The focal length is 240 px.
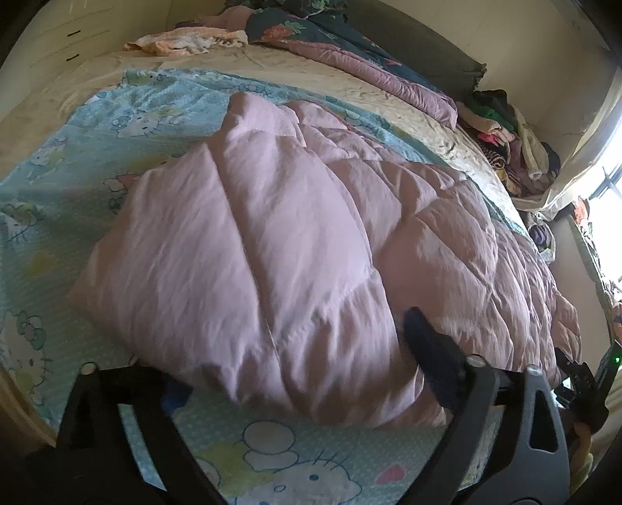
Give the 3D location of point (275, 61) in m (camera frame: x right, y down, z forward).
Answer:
(-0.127, -0.668, 0.665)

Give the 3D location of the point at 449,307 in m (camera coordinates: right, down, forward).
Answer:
(0.071, 0.031, 0.106)

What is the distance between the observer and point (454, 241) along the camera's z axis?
0.14 m

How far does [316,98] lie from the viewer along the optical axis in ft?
1.49

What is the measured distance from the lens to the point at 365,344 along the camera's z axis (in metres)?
0.08

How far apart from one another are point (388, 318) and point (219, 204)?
77mm

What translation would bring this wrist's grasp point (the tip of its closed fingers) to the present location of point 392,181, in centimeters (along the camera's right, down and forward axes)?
(6.1, -8.3, 3.4)

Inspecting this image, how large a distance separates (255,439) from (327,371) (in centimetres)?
10.4

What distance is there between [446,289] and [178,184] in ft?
0.43

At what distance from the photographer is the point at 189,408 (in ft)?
0.37

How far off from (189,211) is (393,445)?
21.3 cm

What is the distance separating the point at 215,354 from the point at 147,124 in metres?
0.36

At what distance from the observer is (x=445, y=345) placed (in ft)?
0.24

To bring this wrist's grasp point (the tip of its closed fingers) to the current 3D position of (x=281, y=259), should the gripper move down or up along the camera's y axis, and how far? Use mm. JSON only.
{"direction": "up", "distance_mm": 31}

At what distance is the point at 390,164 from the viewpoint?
0.18 meters

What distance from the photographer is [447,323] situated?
0.10 metres

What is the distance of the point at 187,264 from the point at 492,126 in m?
1.87

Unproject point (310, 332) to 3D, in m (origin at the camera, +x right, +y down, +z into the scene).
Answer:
(0.000, 0.027, 0.073)

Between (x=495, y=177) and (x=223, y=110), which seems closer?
(x=223, y=110)

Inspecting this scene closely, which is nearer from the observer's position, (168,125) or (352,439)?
(352,439)

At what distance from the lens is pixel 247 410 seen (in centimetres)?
12.6

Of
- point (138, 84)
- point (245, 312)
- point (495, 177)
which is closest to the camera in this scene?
point (245, 312)

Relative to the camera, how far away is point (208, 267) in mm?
65

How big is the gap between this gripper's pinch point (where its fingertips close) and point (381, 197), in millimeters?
81

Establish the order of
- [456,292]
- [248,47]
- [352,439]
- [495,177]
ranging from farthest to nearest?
[495,177] > [248,47] > [352,439] > [456,292]

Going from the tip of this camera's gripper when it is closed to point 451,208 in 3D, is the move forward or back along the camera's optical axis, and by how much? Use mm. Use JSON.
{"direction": "forward", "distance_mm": 27}

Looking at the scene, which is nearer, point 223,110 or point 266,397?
point 266,397
